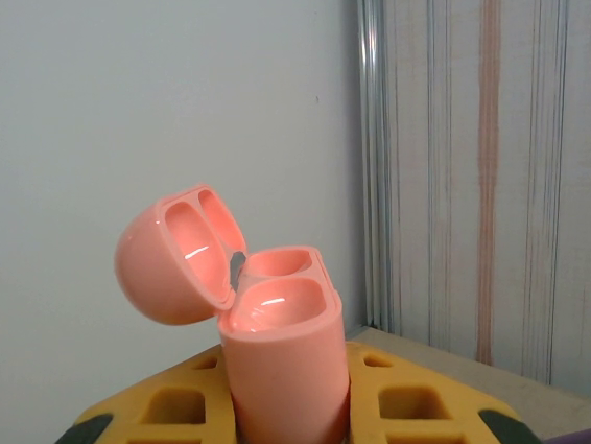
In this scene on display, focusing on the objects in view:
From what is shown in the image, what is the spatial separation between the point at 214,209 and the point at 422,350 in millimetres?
835

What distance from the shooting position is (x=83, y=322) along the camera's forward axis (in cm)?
59.6

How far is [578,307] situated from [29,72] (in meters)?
0.924

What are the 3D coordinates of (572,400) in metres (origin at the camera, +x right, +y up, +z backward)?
(0.443, -0.285, -0.657)

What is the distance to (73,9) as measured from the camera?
53.6 cm

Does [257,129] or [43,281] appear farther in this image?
[257,129]

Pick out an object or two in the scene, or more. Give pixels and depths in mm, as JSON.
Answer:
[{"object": "open case", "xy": [276, 375], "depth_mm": 61}]

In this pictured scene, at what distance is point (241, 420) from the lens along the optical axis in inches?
2.65

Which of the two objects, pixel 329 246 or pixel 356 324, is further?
pixel 356 324

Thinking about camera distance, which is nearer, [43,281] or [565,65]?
[43,281]

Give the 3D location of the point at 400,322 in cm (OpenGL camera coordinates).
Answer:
(25.0, -23.8, -97.6)

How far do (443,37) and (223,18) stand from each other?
1.417 feet

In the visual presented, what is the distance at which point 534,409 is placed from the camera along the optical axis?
2.105 ft

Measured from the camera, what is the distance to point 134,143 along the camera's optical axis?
615 mm

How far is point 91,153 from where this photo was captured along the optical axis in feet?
1.883

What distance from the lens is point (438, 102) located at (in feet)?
2.725

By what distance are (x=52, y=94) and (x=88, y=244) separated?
0.213m

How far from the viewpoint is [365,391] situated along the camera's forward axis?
68 mm
